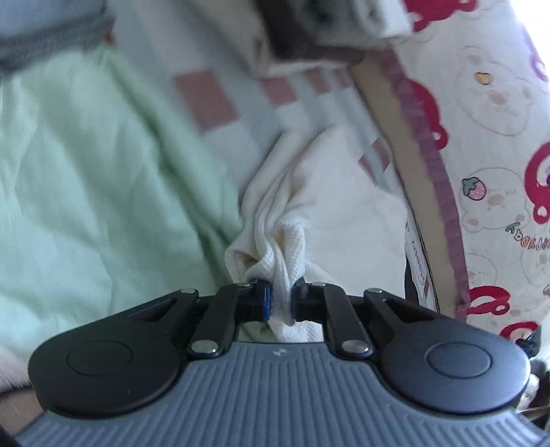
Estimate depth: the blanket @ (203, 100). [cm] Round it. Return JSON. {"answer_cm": 22}
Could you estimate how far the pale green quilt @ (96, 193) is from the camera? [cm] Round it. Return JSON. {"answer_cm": 13}
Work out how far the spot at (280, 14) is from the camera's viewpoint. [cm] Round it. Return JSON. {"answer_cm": 20}
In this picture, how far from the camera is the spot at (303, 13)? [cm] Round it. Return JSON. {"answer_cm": 20}
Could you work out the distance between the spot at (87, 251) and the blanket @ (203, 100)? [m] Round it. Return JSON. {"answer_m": 0.17}
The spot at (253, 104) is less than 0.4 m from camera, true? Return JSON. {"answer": true}
